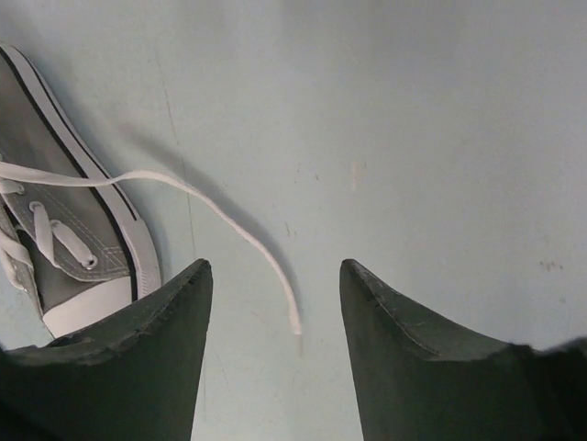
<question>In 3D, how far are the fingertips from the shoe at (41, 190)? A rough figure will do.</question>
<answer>approx 17 centimeters</answer>
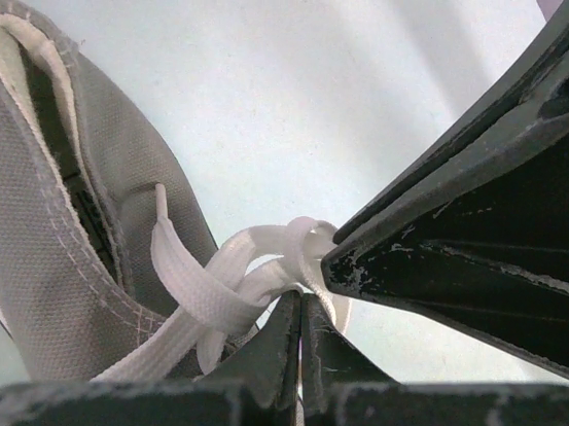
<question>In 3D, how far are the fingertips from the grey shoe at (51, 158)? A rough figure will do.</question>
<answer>approx 9 centimeters</answer>
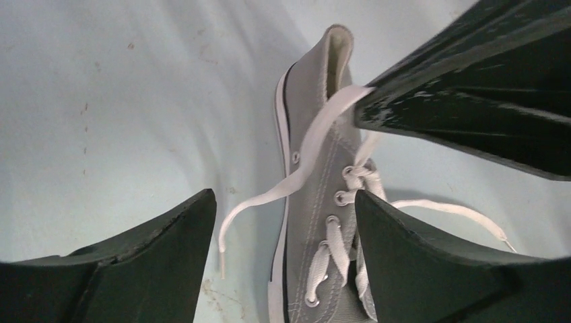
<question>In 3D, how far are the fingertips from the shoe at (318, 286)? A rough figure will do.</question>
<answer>approx 7 centimeters</answer>
